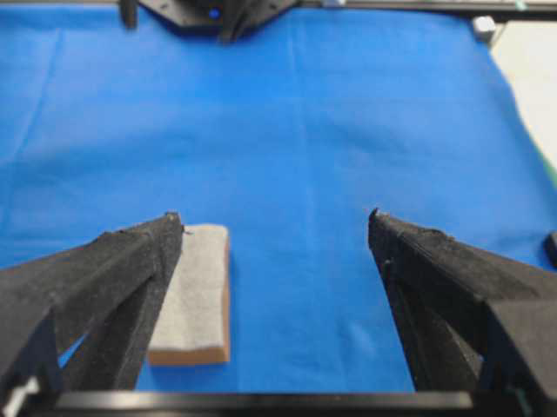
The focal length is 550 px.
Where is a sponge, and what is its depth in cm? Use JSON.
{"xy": [192, 329], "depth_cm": 37.6}
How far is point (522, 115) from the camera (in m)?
0.566
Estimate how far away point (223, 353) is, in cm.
37.8
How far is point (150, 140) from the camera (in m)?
0.522
